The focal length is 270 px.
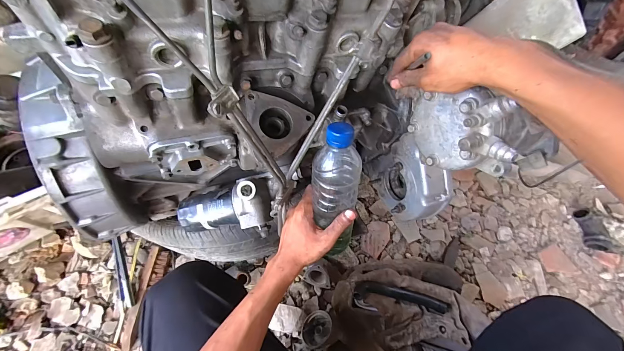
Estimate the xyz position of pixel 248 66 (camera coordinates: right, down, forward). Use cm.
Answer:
(-8.2, -14.2, 34.5)

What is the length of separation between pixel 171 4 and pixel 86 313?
752 millimetres

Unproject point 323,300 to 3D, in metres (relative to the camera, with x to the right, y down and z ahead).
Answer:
(0.029, 0.319, 0.676)

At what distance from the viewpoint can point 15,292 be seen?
0.63 meters

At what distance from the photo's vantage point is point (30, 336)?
1.993 feet

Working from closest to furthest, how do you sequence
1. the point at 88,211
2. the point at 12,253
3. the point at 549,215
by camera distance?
the point at 88,211 → the point at 12,253 → the point at 549,215

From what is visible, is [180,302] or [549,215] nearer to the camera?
[180,302]

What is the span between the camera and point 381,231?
30.21 inches

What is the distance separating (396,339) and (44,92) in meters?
0.76

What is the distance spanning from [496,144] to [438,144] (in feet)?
0.23

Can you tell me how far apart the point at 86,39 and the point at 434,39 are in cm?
34.1

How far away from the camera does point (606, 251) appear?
2.413ft

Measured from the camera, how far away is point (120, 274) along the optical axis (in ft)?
2.12

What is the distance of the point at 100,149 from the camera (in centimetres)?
34.3

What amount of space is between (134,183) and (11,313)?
532mm

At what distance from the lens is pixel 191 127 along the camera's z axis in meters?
0.35

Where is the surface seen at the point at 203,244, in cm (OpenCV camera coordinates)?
(-24.2, 15.4, 59.0)

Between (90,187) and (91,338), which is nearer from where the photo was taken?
(90,187)

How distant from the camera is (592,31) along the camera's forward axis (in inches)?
36.91

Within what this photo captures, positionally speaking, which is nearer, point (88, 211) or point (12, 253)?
point (88, 211)

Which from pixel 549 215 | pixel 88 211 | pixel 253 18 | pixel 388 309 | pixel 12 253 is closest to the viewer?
pixel 253 18

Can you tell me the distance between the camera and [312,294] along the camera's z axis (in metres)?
0.68

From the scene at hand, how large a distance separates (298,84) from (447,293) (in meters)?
0.56
